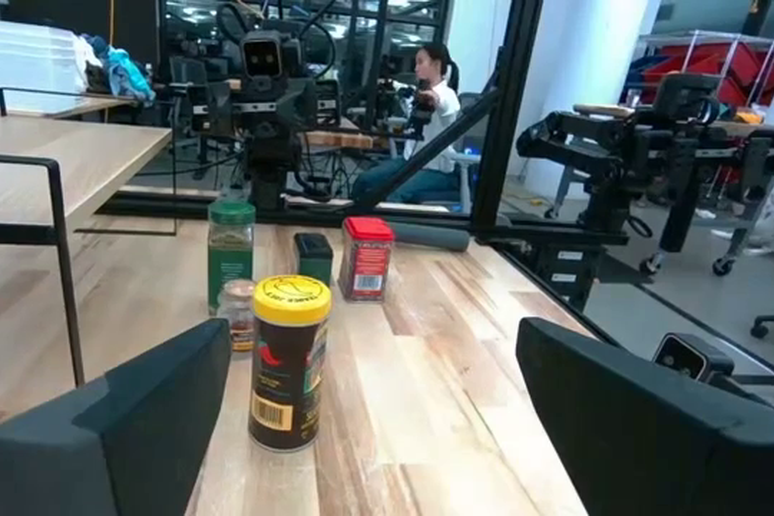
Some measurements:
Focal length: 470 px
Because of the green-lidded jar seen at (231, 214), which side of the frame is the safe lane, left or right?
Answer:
right
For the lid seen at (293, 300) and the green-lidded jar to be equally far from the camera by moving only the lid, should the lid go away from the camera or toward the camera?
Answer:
away from the camera
